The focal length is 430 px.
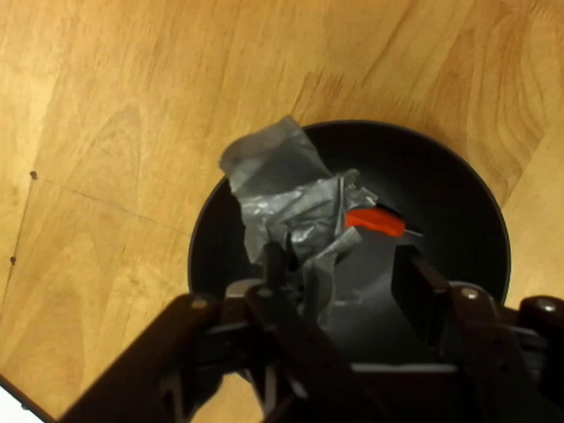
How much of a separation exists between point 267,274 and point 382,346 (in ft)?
0.599

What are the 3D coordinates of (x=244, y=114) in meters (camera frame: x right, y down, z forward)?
(-0.025, -0.063, 0.282)

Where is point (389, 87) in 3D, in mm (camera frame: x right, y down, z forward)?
(68, -78, 277)

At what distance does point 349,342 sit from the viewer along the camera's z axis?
301 millimetres

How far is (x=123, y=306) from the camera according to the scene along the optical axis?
0.319 m

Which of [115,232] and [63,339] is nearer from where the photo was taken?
[115,232]

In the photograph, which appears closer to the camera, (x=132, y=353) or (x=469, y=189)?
(x=132, y=353)

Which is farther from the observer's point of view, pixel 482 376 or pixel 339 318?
pixel 339 318

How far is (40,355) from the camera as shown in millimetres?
331

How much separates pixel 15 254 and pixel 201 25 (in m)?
0.211

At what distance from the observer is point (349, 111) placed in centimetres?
28.1

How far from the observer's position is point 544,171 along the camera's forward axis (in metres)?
0.290

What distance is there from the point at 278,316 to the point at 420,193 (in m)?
0.192

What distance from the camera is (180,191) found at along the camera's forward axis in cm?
29.5

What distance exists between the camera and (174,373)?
0.305 ft

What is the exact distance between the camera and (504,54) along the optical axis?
27.2cm

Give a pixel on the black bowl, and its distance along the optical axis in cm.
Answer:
(463, 177), 23.3 cm

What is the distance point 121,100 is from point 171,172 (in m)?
0.057
